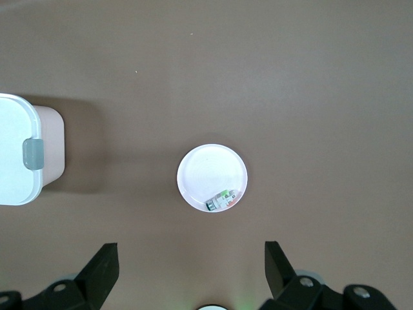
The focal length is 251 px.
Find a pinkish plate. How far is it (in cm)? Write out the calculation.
Pixel: (206, 171)
Edge pixels: (176, 178), (247, 178)
Apparent size = 247 - 176 = 71 px
Physical size: about 18.6 cm
Distance = focal length * physical size / apparent size = 251 * 18.6 / 71 = 65.8 cm
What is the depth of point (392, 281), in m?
0.714
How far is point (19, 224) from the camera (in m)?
0.713
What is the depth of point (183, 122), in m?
0.651
